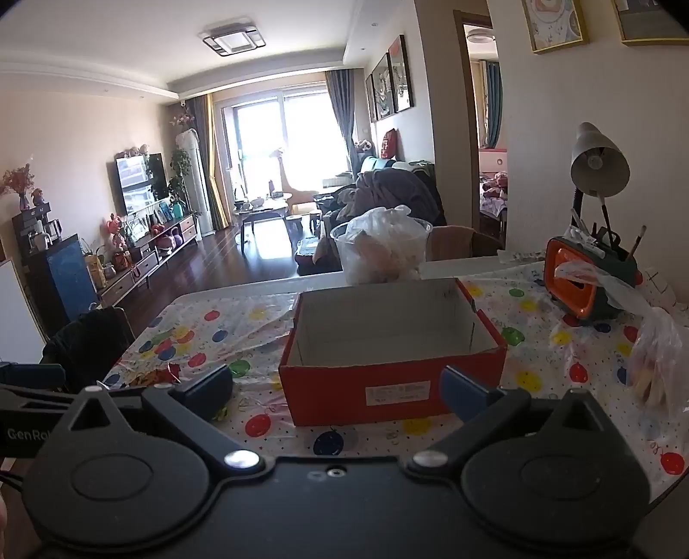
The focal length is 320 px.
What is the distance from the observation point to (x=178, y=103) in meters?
3.981

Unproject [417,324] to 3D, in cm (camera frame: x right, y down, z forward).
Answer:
(14.7, 5.8, 57.9)

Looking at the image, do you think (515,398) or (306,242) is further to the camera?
(306,242)

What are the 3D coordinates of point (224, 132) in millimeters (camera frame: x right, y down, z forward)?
(-1842, -2619, 4504)

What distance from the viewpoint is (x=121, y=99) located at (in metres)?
2.784

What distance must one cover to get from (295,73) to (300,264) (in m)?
2.987

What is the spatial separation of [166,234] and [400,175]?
3.040m

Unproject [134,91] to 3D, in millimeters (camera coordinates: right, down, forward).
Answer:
(-2559, -2538, 2819)

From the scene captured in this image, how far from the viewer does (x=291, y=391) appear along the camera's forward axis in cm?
38.5

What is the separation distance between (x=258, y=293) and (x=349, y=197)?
159.0cm

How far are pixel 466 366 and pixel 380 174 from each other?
204.4 cm

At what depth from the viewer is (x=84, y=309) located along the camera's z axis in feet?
6.404

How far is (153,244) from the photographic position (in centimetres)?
337.5

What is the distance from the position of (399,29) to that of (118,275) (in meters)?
3.466

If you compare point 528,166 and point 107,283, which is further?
point 107,283

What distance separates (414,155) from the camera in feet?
8.658

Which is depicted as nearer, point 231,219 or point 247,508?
point 247,508

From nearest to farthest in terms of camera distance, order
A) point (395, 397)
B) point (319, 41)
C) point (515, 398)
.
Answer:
point (515, 398) → point (395, 397) → point (319, 41)

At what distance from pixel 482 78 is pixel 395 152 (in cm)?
264.4

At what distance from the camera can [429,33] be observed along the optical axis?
1.701 meters

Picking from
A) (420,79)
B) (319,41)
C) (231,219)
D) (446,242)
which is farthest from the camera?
(231,219)

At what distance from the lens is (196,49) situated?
269.9 cm

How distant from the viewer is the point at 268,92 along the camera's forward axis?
13.992 feet
